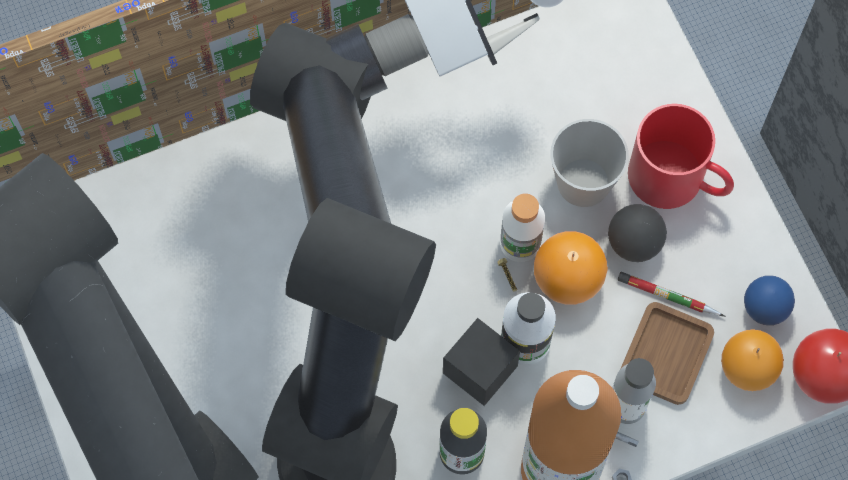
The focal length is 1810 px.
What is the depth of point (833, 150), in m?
2.727
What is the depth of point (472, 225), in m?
2.105
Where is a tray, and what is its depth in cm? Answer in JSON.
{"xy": [671, 349], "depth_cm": 204.8}
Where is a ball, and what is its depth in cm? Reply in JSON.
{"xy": [637, 233], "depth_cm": 203.3}
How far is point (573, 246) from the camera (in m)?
2.015
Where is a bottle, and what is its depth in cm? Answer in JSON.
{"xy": [571, 428], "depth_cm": 174.5}
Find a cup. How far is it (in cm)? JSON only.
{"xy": [588, 160], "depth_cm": 213.0}
